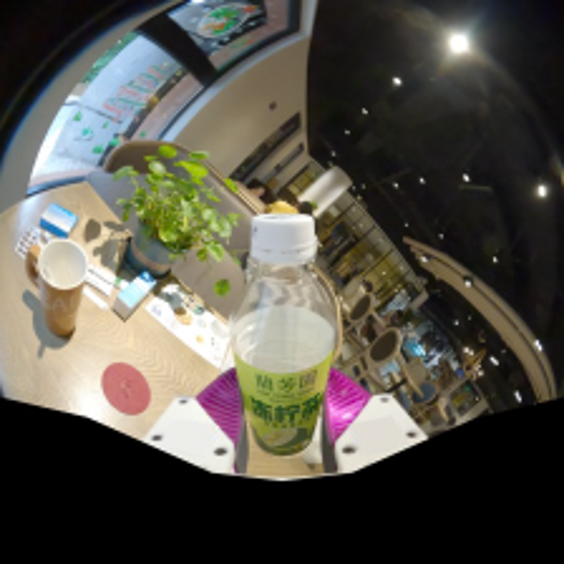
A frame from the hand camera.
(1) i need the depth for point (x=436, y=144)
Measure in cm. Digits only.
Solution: 177.9
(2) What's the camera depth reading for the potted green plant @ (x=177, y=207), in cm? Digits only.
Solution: 37.8
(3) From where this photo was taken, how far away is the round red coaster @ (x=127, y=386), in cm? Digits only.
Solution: 24.9
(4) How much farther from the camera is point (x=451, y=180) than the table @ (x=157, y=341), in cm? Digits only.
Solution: 172.3
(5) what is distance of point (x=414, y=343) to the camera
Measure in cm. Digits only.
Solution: 539.3
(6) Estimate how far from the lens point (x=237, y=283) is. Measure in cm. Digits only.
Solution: 125.4
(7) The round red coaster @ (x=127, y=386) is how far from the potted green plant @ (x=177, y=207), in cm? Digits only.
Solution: 33.9
